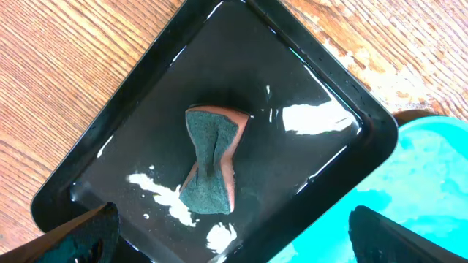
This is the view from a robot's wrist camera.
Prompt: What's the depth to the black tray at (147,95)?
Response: About 21.8 cm.

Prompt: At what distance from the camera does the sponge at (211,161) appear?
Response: About 20.2 cm.

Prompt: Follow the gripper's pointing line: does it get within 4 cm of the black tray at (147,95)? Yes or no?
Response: No.

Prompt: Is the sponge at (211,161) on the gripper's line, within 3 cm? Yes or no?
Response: No.

